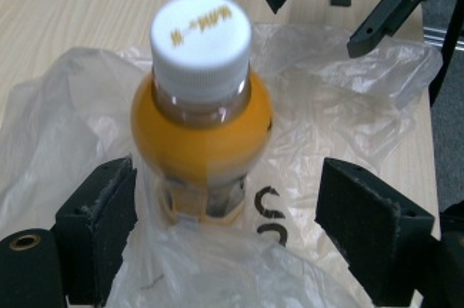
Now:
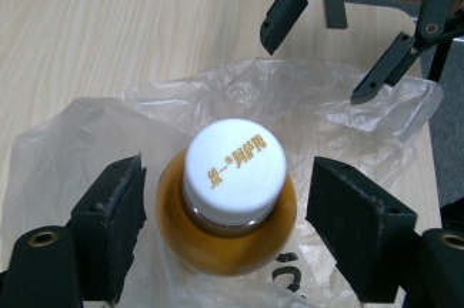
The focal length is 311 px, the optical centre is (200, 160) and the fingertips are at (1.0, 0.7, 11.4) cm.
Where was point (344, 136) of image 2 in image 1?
[341, 104]
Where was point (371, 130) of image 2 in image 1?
[366, 91]
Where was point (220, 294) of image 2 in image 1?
[201, 237]
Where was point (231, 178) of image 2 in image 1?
[193, 37]
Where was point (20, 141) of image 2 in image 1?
[17, 90]
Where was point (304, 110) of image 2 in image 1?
[300, 69]
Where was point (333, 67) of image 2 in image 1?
[331, 32]
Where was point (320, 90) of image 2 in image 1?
[317, 53]
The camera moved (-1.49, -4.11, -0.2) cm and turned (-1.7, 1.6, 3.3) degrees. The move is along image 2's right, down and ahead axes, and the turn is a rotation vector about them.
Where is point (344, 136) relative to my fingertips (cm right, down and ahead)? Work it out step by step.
Match in image 1: (341, 104)
Lens distortion: small
Without the rotation = (341, 104) rotated by (1.7, -1.6, -3.3) degrees = (328, 87)
Parallax in y = 87 − 136 = -49 px
Pixels from centre = 87 − 160 = -73 px
Depth = (focal length × move down − pixels from centre × move ahead) / parallax = (311 × (-4.11) − (-73) × (-0.2)) / (-49) = (-1278.21 − 14.6) / (-49) = -1292.81 / (-49) = 26.4 cm
Right of the camera = (x − centre x) × depth / focal length = (344 − 200) × 26.4 / 311 = 12.2 cm
Down from the camera = (y − centre y) × depth / focal length = (136 − 160) × 26.4 / 311 = -2.0 cm
Offset = (right, down, depth) − fingertips = (12.2, -2.0, 26.4) − (1.0, 0.7, 11.4) = (11.2, -2.7, 15.0) cm
If I closed now, would that point be between the fingertips? no
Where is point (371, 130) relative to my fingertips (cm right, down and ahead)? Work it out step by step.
Match in image 1: (366, 91)
Lens distortion: small
Without the rotation = (366, 91) rotated by (1.7, -1.6, -3.3) degrees = (352, 73)
Parallax in y = 73 − 130 = -57 px
Pixels from centre = 73 − 160 = -87 px
Depth = (focal length × move down − pixels from centre × move ahead) / parallax = (311 × (-4.11) − (-87) × (-0.2)) / (-57) = (-1278.21 − 17.4) / (-57) = -1295.61 / (-57) = 22.7 cm
Right of the camera ≈ 12.6 cm
Down from the camera ≈ -2.2 cm
Offset = (right, down, depth) − fingertips = (12.6, -2.2, 22.7) − (1.0, 0.7, 11.4) = (11.6, -2.9, 11.3) cm
If I closed now, would that point be between the fingertips? no
